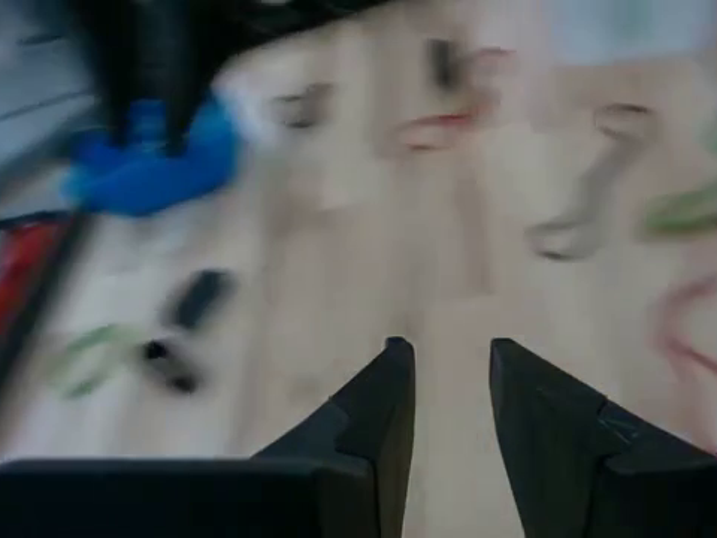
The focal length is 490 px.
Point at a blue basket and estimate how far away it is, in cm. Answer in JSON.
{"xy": [127, 180], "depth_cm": 43.6}
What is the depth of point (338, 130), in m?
0.457
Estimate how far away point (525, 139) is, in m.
0.371
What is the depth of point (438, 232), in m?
0.346
